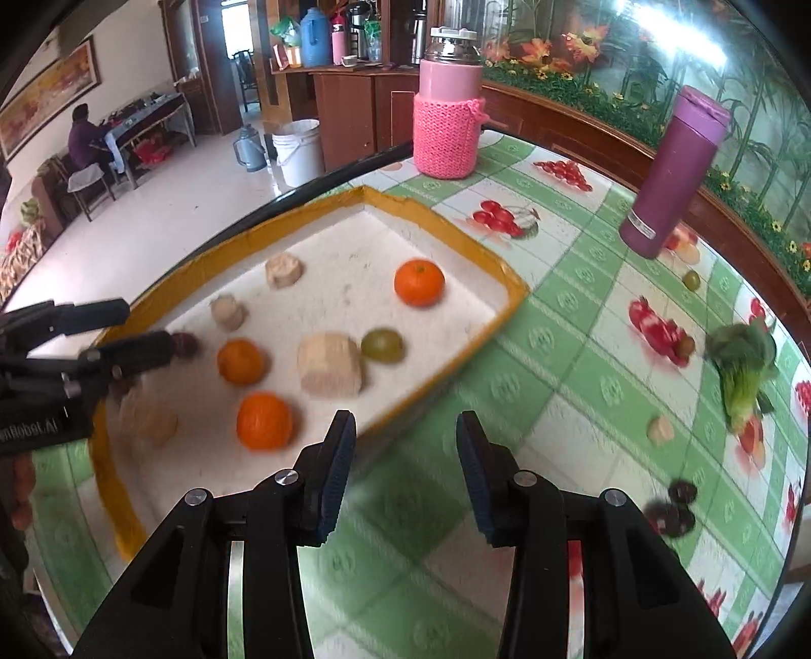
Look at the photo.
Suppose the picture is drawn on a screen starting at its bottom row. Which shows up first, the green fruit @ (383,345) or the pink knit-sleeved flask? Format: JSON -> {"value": "the green fruit"}
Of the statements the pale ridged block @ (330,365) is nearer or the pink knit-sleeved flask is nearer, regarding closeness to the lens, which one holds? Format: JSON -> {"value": "the pale ridged block is nearer"}
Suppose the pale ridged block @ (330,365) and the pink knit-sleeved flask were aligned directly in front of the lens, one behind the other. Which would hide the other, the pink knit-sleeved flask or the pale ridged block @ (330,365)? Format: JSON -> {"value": "the pale ridged block"}
